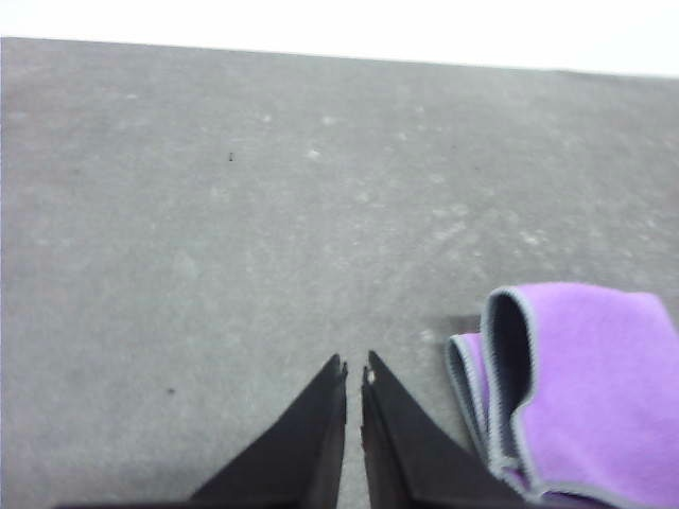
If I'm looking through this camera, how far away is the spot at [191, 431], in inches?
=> 9.7 inches
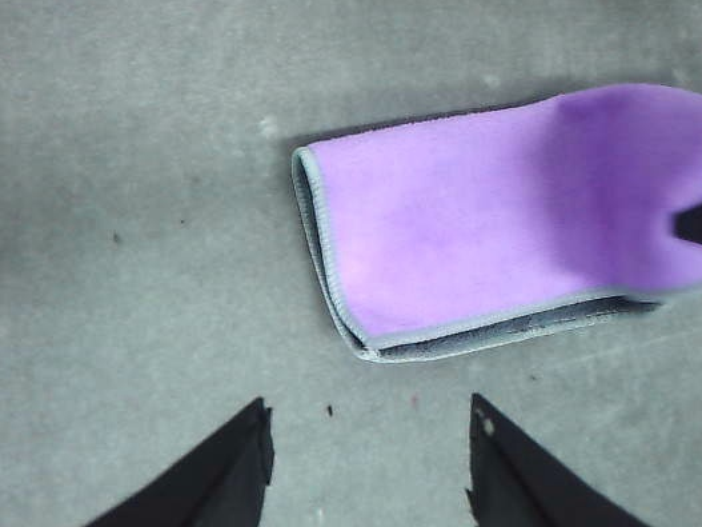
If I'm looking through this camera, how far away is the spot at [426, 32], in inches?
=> 12.7 inches
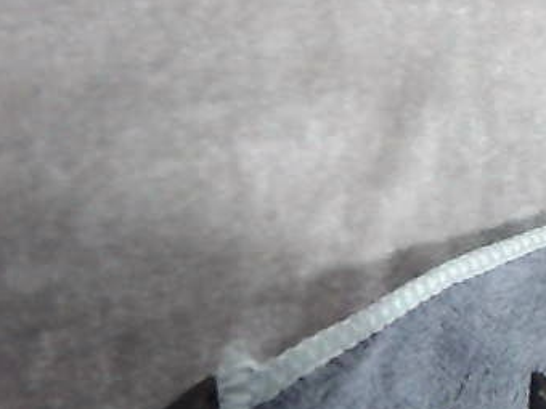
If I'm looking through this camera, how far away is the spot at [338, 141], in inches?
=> 6.1 inches
